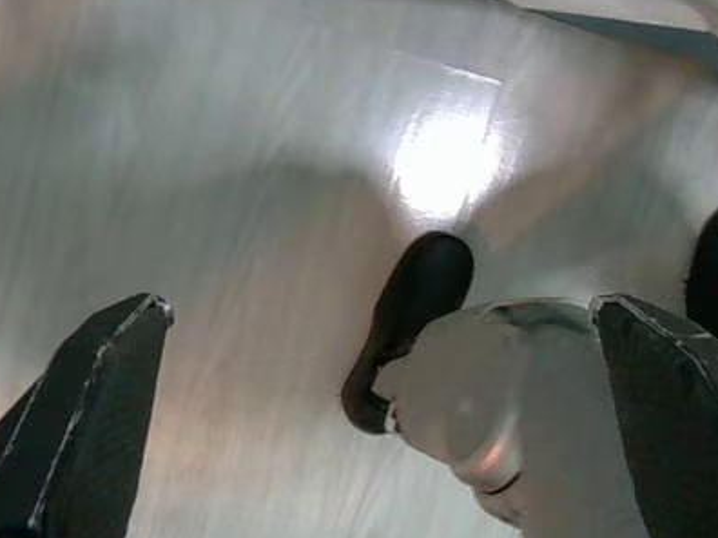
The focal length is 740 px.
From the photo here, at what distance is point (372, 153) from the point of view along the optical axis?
0.65 meters

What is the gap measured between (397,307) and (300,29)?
0.837 ft

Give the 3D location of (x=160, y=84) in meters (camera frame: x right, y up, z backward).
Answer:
(-0.172, 0.160, -0.626)

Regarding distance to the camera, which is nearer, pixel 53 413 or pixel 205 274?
pixel 53 413

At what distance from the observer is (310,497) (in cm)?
71.3

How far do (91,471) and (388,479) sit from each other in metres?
0.66

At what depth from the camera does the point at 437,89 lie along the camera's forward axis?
640 millimetres

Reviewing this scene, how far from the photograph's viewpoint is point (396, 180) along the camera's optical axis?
0.65 metres

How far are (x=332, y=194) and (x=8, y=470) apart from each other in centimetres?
58.7

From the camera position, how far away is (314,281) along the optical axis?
0.67 meters

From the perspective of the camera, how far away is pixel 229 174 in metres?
0.64

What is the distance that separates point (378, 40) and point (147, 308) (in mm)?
563

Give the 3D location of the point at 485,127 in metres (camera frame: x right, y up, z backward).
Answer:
(0.111, 0.125, -0.650)

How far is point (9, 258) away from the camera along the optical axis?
0.65 meters

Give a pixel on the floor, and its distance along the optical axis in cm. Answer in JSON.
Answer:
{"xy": [106, 227], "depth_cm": 64.6}

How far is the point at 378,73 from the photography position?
63.4 cm
